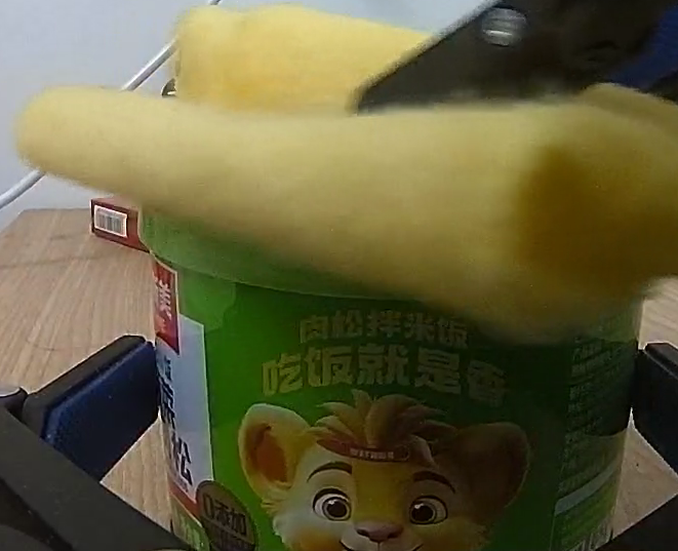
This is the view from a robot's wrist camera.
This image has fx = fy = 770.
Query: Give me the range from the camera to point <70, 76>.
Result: Looks like 47.5 centimeters.
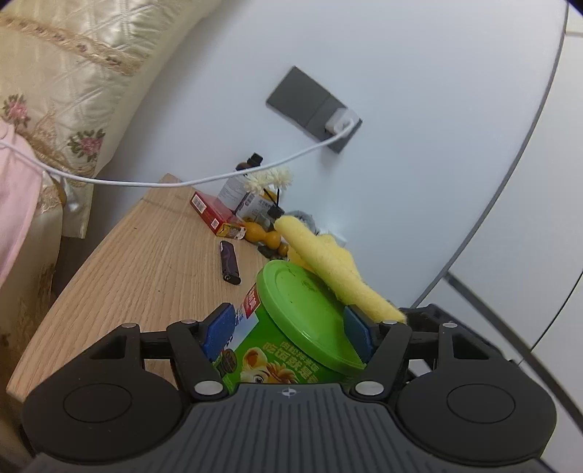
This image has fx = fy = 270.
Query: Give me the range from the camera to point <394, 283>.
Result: Looks like 64.7 centimeters.
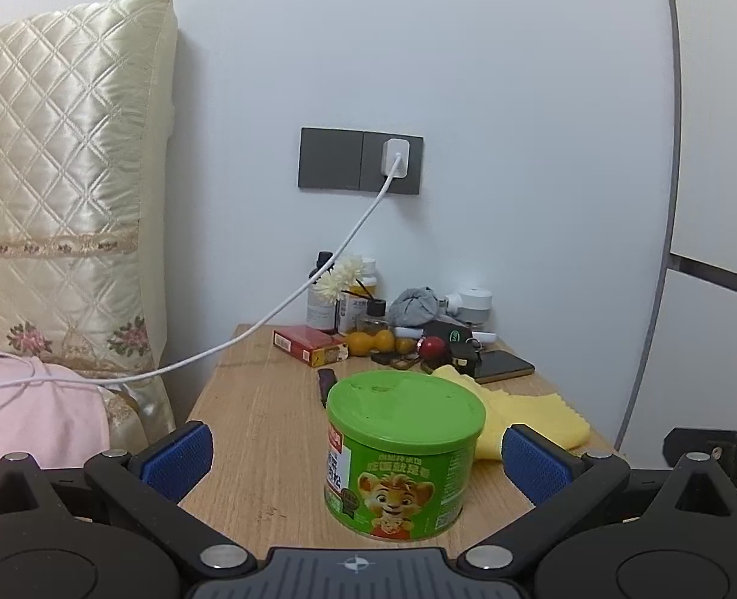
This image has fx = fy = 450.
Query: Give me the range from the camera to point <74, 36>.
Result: Looks like 38.9 centimeters.
